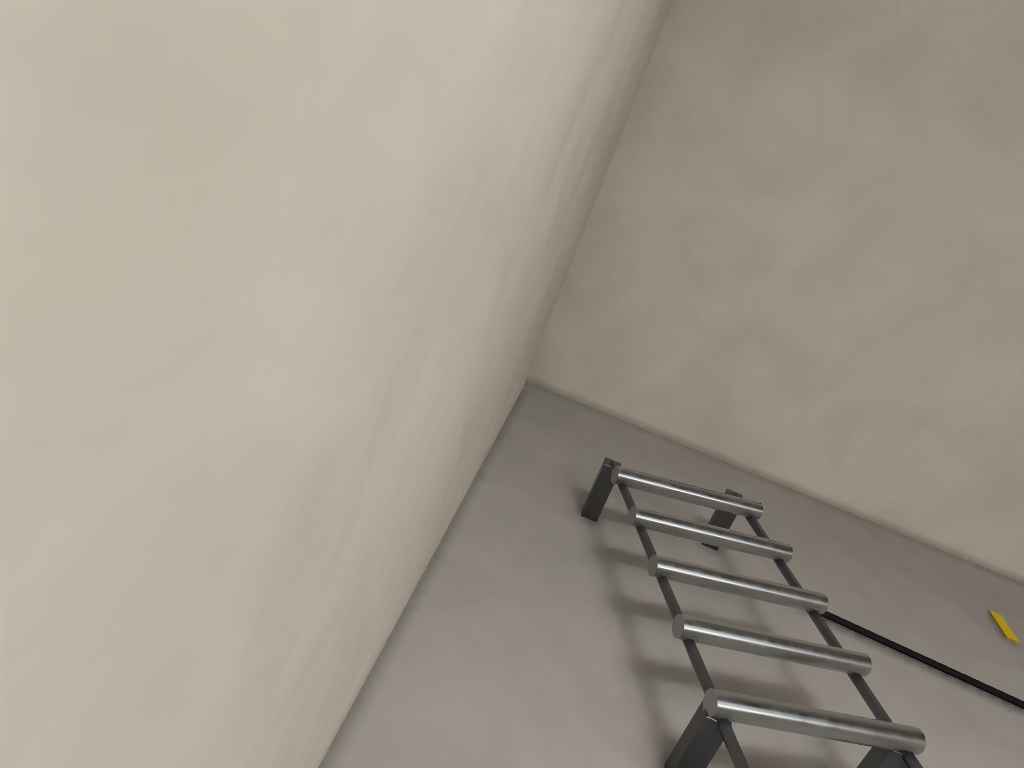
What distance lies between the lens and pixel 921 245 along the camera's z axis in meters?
2.991

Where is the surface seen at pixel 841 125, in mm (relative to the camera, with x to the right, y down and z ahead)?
(1302, -1021, 2905)

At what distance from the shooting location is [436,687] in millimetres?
1673

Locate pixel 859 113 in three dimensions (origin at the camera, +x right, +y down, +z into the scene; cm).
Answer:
(136.1, -105.9, 287.9)

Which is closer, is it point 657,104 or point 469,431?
point 469,431

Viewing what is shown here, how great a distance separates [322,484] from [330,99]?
347 millimetres

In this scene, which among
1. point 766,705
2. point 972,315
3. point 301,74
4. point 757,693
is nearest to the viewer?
point 301,74

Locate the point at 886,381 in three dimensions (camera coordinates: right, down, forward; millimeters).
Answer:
(1627, -11, 3194)

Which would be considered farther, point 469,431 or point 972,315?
point 972,315

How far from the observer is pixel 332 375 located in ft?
1.691

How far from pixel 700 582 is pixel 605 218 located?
1748 millimetres

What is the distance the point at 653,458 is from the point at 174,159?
307.8cm

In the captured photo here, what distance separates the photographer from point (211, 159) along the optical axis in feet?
0.886

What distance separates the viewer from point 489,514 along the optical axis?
93.72 inches

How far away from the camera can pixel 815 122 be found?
2.919 metres

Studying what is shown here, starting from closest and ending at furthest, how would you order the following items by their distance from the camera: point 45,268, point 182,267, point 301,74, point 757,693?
point 45,268 < point 182,267 < point 301,74 < point 757,693

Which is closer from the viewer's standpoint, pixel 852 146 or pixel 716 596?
pixel 716 596

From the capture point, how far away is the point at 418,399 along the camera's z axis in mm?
883

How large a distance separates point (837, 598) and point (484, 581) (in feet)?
4.613

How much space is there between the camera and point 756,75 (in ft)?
9.531

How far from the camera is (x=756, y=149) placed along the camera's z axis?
2.992 m

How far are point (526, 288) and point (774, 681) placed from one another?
1.366 metres

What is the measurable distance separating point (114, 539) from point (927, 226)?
10.844 feet
